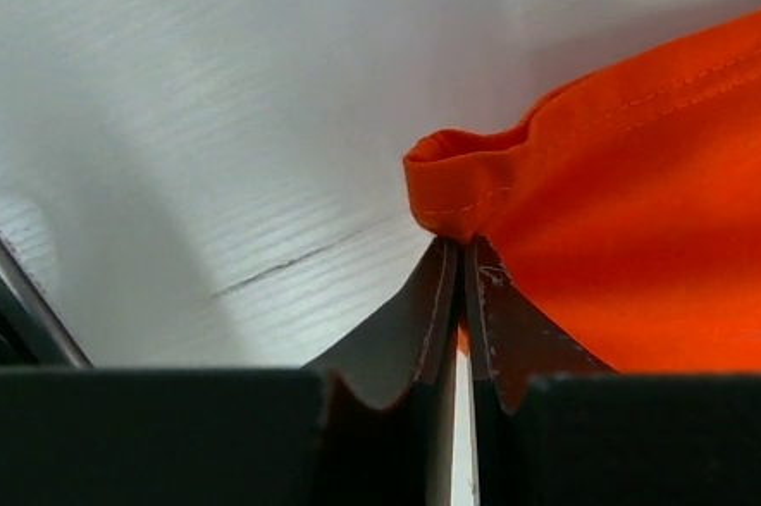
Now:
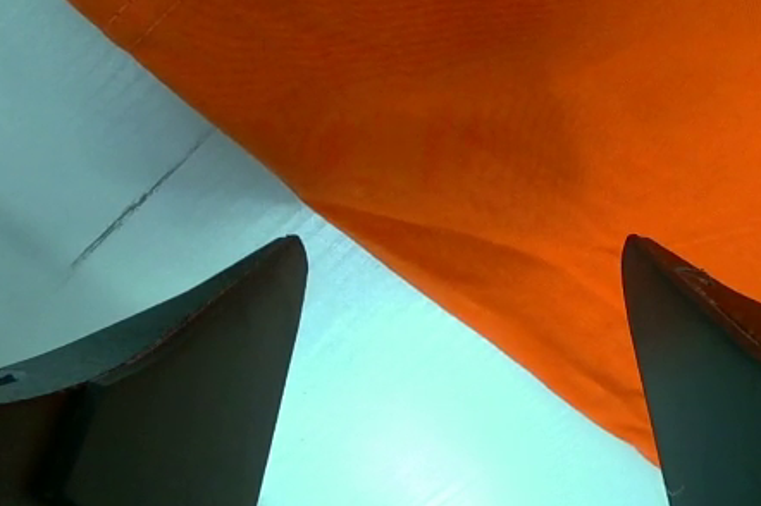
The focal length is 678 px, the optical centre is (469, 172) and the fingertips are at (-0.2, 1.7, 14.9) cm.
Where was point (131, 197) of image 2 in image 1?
[282, 260]
